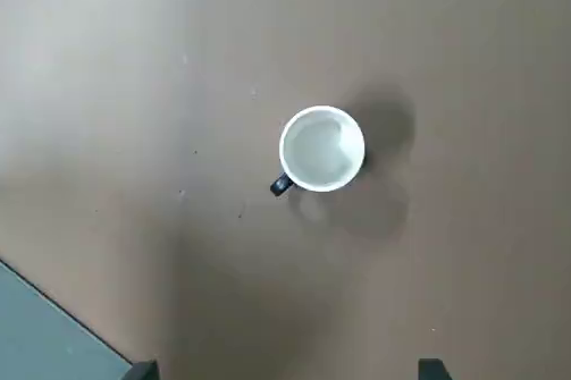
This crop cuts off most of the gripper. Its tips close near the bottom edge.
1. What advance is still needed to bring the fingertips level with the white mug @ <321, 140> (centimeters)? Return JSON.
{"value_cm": 42.7}
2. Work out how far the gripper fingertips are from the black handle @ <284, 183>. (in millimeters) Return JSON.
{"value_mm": 369}
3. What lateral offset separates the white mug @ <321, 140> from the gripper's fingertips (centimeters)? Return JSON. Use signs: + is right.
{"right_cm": 1.3}
